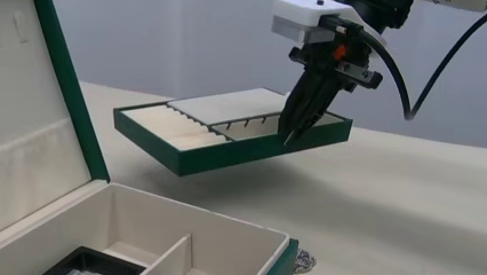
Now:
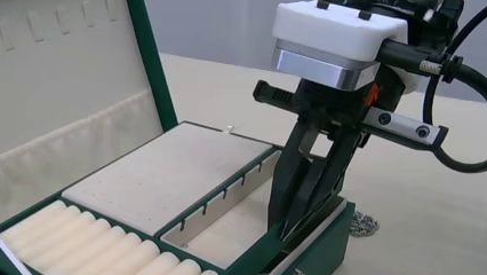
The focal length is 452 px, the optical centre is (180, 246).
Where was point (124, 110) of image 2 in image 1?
[39, 141]
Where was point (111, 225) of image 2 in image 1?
moved
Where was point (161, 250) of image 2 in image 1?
moved
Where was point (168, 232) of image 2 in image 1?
moved
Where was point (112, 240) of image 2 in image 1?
out of view
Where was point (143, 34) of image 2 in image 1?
[60, 58]
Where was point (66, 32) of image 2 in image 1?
out of view
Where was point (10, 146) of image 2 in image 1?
out of view
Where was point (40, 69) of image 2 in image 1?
out of view
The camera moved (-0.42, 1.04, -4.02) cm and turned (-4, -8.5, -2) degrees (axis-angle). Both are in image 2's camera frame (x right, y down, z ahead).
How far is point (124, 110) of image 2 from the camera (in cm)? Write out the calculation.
In image 1: (39, 141)
Lens distortion: small
With the camera's turn undone = (39, 141) rotated by (4, 8.5, 2) degrees = (112, 108)
Parallax in x = 112 - 124 = -12 px
Pixels from centre = 112 - 180 = -68 px
Depth = (focal length · move right - pixels from centre · move ahead) / parallax = (452 · (-0.42) - (-68) · (-4.02)) / (-12) = (-189.84 - 273.36) / (-12) = -463.2 / (-12) = 38.6 cm
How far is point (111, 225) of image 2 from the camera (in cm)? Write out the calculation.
In image 1: it moved, so can't triangulate
Depth ≈ 29.2 cm
